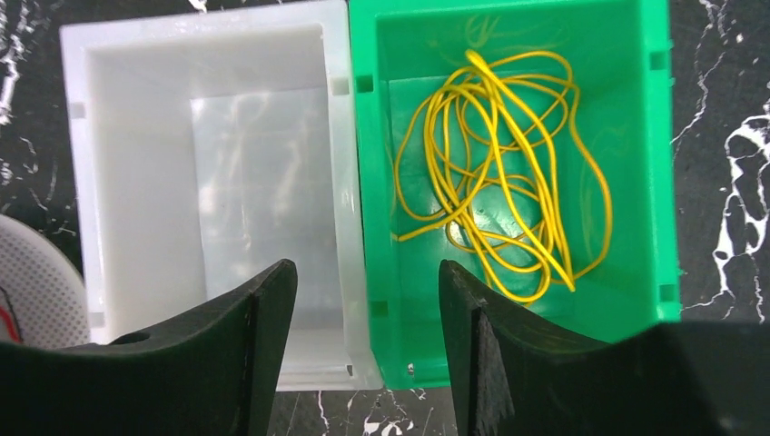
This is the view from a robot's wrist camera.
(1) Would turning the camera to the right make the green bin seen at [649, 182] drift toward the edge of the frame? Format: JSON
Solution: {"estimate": "no"}
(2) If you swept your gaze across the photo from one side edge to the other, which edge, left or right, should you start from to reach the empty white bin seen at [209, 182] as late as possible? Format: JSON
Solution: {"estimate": "right"}
